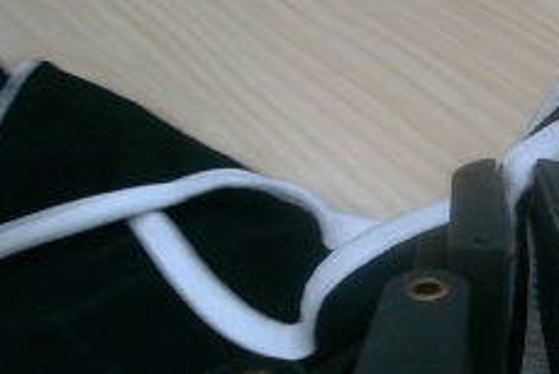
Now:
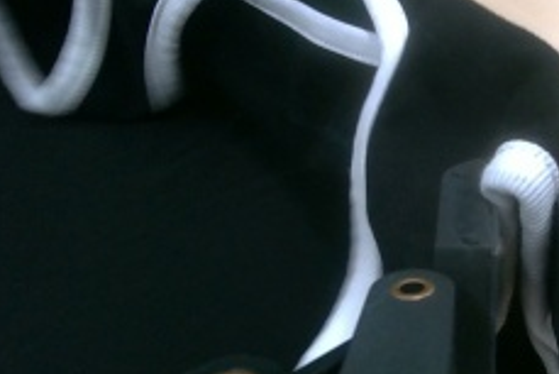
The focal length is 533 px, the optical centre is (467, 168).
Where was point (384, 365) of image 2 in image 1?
on the gripper
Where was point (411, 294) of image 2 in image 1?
on the gripper
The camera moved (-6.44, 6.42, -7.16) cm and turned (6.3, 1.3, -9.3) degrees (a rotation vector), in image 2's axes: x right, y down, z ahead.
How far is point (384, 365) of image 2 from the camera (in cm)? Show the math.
Same point in image 1: it moves with the camera, so can't triangulate
Depth by eye ~ 5.5 cm
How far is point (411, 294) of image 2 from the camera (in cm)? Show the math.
Same point in image 1: it moves with the camera, so can't triangulate
Depth by eye ~ 6.9 cm
